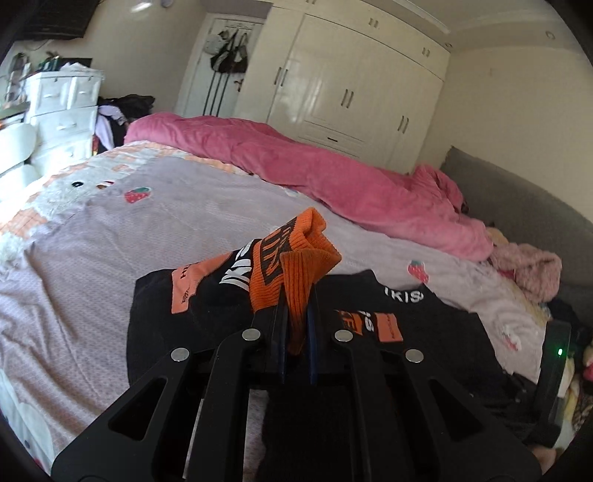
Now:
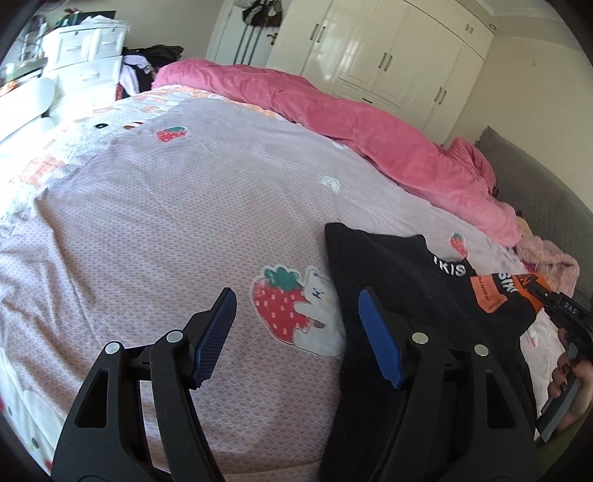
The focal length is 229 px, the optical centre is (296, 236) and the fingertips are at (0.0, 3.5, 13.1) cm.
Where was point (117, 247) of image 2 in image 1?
[93, 296]
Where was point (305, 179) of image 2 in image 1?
[254, 231]
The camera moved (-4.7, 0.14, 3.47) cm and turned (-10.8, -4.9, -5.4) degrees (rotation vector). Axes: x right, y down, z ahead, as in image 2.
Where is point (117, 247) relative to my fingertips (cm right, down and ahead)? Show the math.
In image 1: (93, 296)
Lens distortion: too large to triangulate
Depth by eye ≈ 15.1 cm
Right of the camera ≈ -15.3 cm
Down from the camera ≈ 0.9 cm
From the fingertips = (right, down, depth) − fingertips = (-15.3, 0.9, 15.1) − (0.0, 3.5, 13.1) = (-15.3, -2.6, 2.0) cm
Would the fingertips close on that exact spot? no
